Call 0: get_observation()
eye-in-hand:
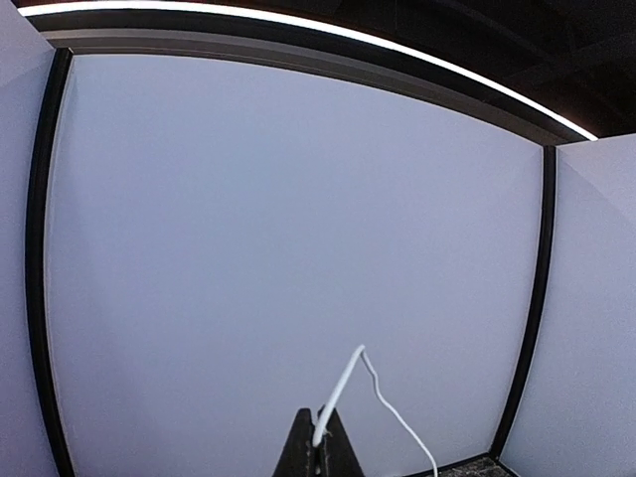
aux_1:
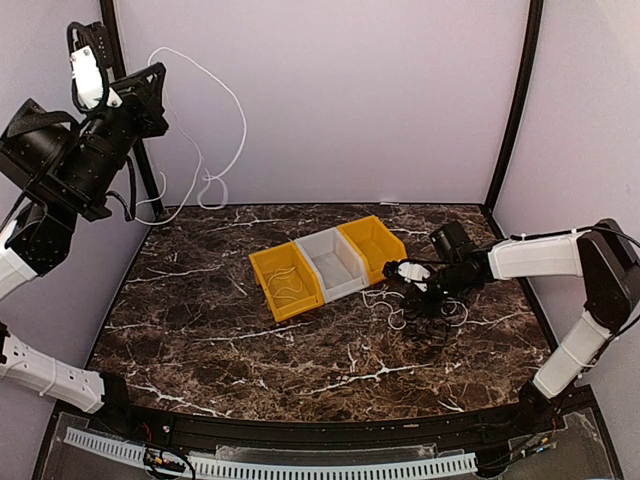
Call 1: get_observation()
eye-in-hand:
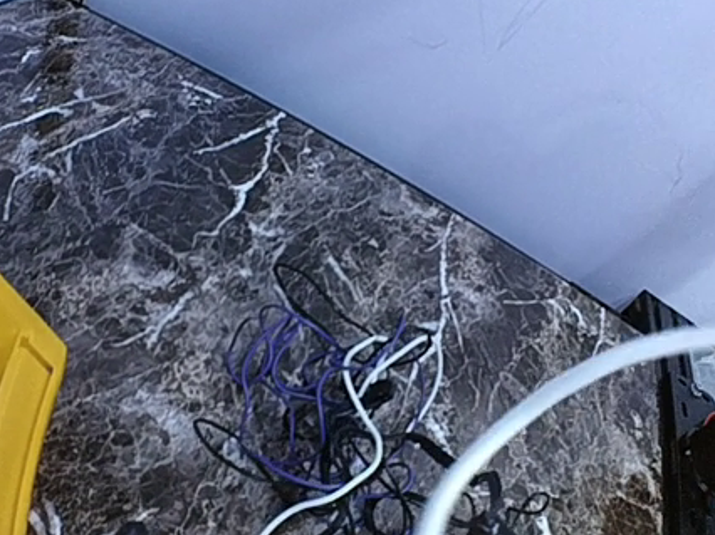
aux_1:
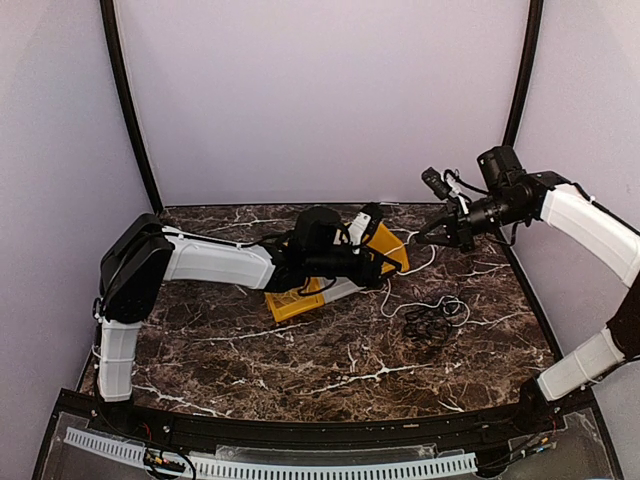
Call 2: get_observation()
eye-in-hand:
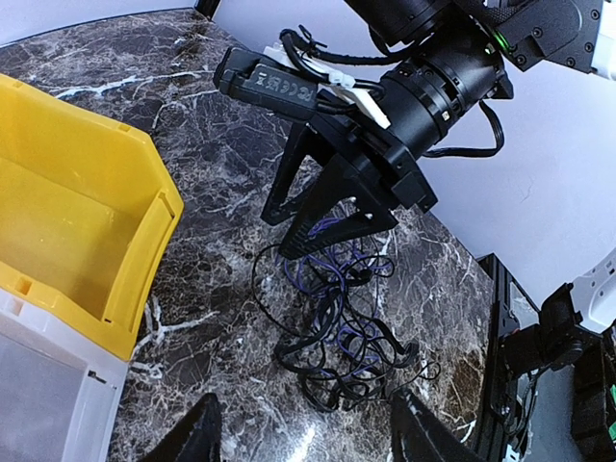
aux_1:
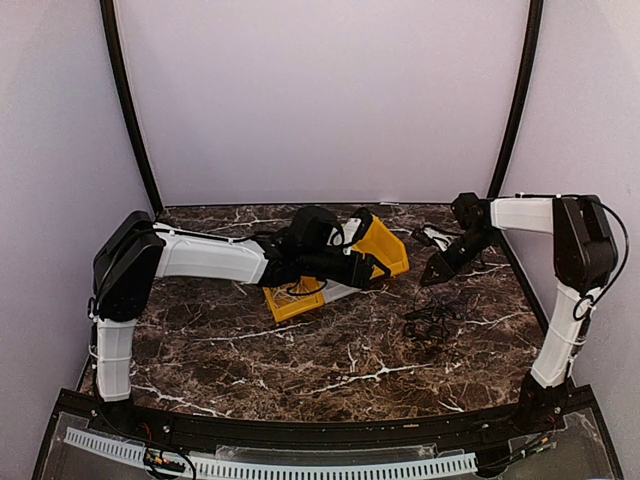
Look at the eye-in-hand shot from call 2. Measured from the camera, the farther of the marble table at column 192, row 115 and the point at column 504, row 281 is the point at column 504, row 281.
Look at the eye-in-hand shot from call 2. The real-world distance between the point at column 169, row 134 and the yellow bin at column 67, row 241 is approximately 15.0 cm.
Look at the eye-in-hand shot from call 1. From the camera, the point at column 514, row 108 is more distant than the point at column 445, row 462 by 21.1 cm.
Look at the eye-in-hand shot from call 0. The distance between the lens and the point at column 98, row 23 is 198.4 cm.
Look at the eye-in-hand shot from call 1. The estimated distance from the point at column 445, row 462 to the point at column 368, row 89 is 36.9 cm.
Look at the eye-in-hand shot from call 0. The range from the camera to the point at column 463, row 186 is 72.5 cm.
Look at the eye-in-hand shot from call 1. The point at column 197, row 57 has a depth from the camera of 56.9 cm.
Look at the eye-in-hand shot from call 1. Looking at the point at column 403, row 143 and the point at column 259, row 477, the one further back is the point at column 403, row 143.
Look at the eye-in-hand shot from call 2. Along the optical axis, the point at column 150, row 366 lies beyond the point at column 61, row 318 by 7.4 cm.
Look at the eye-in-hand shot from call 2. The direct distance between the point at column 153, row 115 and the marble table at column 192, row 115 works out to 4.5 cm.
